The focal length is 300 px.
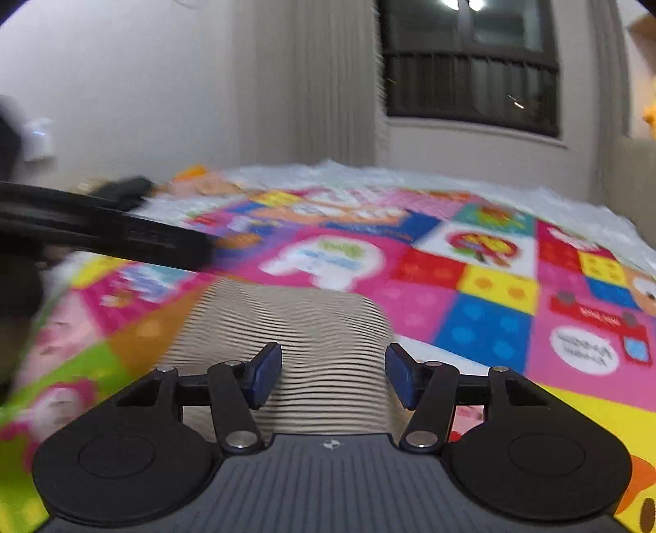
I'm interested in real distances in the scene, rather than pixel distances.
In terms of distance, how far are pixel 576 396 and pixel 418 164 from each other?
204.5 centimetres

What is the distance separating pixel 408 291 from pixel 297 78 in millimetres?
2215

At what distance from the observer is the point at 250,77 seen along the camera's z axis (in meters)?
1.617

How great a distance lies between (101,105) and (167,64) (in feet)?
1.439

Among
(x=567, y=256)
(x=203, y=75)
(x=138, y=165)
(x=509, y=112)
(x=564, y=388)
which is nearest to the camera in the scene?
(x=564, y=388)

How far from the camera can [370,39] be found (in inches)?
63.00

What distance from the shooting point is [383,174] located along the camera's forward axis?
1129mm

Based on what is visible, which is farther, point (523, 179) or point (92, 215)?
point (523, 179)

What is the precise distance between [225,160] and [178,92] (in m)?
0.524

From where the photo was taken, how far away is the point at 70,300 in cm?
34.6

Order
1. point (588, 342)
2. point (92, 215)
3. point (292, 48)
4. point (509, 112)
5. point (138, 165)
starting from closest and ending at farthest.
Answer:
point (92, 215) < point (588, 342) < point (138, 165) < point (509, 112) < point (292, 48)

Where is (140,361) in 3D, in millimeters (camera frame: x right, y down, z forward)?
(-186, 82, 249)

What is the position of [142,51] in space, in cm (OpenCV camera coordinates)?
(-92.6, -111.3, 97.3)

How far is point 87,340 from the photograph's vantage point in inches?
10.74

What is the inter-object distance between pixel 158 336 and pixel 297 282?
182 mm

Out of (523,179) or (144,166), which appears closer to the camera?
(144,166)

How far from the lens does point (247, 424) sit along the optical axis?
6.1cm

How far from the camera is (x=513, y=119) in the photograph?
1.607 m

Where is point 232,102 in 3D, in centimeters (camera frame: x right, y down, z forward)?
(-59.4, -105.6, 155.9)

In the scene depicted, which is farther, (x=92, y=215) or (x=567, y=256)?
(x=567, y=256)

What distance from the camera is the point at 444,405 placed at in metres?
0.069

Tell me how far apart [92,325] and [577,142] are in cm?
238.3

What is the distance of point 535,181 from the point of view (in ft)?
5.337
